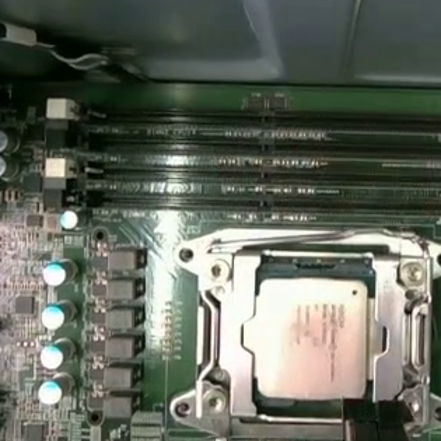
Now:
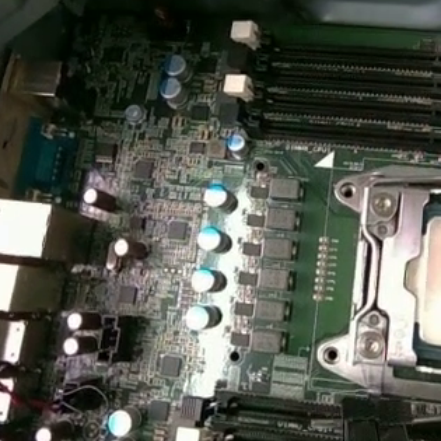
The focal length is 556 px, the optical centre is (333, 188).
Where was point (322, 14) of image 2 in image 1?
[148, 71]
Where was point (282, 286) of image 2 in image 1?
[128, 353]
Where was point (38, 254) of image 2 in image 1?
out of view
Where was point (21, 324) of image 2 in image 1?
out of view
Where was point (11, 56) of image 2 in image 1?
out of view
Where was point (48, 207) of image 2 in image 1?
out of view
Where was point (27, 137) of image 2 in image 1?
out of view
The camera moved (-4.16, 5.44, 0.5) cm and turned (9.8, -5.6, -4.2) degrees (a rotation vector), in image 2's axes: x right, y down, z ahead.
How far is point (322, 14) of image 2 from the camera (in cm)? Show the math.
Match in image 1: (148, 71)
Lens distortion: small
Corrected for the turn = (148, 71) rotated by (-9.8, 5.6, 4.2) degrees = (215, 159)
Parallax in y = 159 - 14 = 145 px
Pixels from centre = 159 - 188 = -29 px
Depth = (focal length · move down - pixels from centre · move ahead) / parallax = (556 · 5.44 - (-29) · 0.5) / 145 = (3024.64 - (-14.5)) / 145 = 3039.14 / 145 = 21.0 cm
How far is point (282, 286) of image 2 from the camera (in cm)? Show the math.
Match in image 1: (128, 353)
Lens distortion: small
Corrected for the turn = (128, 353) rotated by (-9.8, 5.6, 4.2) degrees = (161, 441)
Parallax in y = 441 - 286 = 155 px
Pixels from centre = 441 - 188 = 253 px
Depth = (focal length · move down - pixels from centre · move ahead) / parallax = (556 · 5.44 - 253 · 0.5) / 155 = (3024.64 - 126.5) / 155 = 2898.14 / 155 = 18.7 cm
